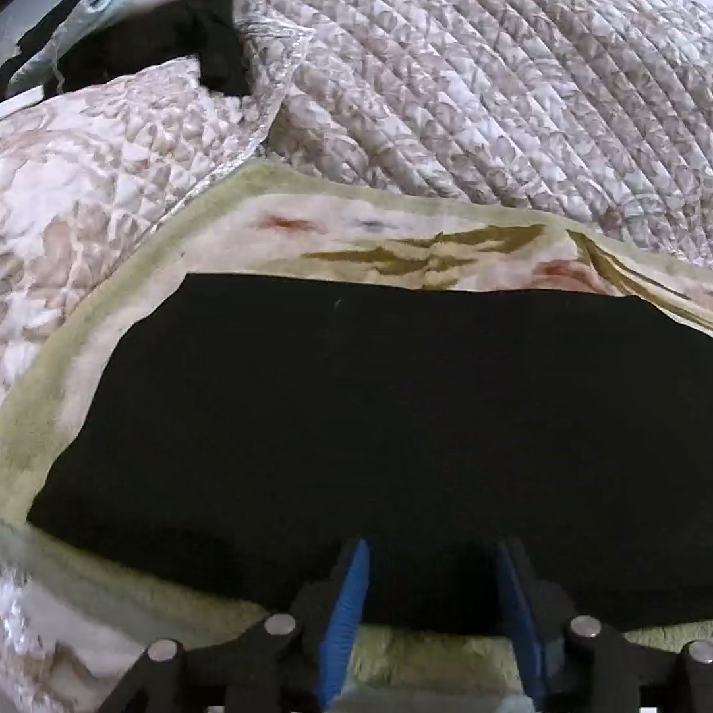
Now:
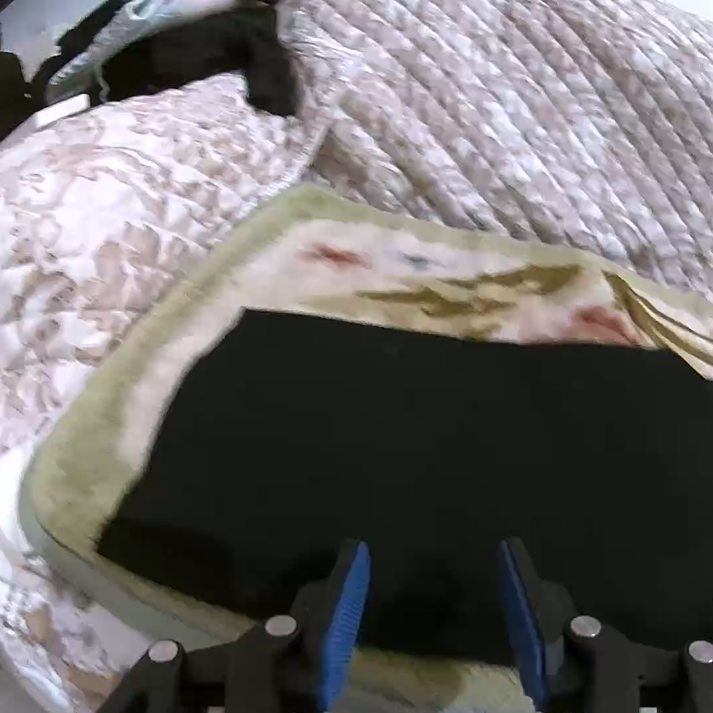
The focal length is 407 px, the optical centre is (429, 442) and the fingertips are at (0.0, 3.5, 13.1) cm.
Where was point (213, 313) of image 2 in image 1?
[158, 282]
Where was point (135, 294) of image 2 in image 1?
[84, 271]
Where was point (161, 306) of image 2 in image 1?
[109, 282]
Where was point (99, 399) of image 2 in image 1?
[42, 374]
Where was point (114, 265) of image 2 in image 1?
[63, 243]
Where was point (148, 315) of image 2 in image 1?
[96, 291]
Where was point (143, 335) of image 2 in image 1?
[90, 309]
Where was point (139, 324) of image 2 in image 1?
[86, 300]
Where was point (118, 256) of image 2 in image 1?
[67, 234]
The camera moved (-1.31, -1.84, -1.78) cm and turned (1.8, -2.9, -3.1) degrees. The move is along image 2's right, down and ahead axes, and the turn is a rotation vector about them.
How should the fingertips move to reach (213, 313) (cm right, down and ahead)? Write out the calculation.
In image 1: (158, 282)
Lens distortion: too large to triangulate
Depth ≈ 22.8 cm
Right of the camera ≈ -14.0 cm
Down from the camera ≈ -8.4 cm
From the fingertips = (right, down, depth) − fingertips = (-14.0, -8.4, 22.8) − (0.0, 3.5, 13.1) = (-14.0, -11.9, 9.7) cm
If I closed now, would that point be between the fingertips? no
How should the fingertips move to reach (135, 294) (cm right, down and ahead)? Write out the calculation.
In image 1: (84, 271)
Lens distortion: too large to triangulate
Depth ≈ 20.9 cm
Right of the camera ≈ -20.0 cm
Down from the camera ≈ -10.1 cm
From the fingertips = (right, down, depth) − fingertips = (-20.0, -10.1, 20.9) − (0.0, 3.5, 13.1) = (-20.0, -13.6, 7.8) cm
If I closed now, would that point be between the fingertips? no
